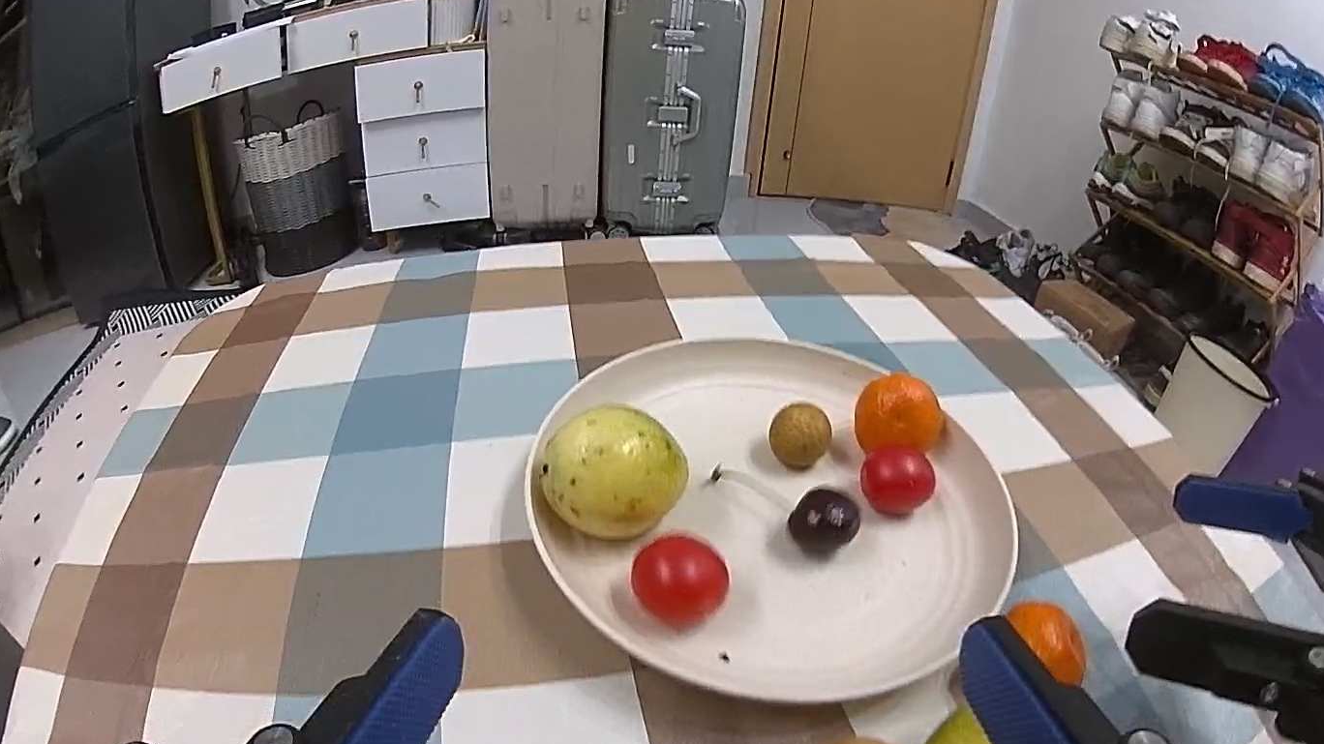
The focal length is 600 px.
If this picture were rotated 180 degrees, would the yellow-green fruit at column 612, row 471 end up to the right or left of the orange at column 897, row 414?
right

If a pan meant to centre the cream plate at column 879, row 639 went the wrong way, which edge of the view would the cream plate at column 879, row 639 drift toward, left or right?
right

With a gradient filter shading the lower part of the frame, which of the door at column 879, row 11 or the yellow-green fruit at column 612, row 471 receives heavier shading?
the yellow-green fruit

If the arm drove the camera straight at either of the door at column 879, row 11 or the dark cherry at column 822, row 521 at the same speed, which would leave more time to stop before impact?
the door

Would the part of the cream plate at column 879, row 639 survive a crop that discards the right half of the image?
no

